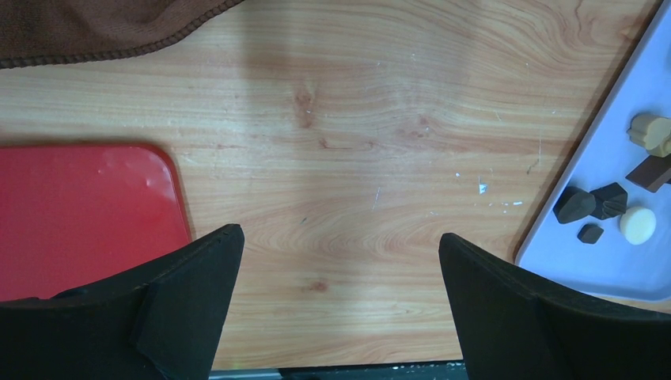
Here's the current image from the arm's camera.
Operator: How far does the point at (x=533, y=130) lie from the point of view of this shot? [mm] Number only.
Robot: 277
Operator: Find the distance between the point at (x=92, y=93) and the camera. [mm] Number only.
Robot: 225
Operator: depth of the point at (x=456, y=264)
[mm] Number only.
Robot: 127
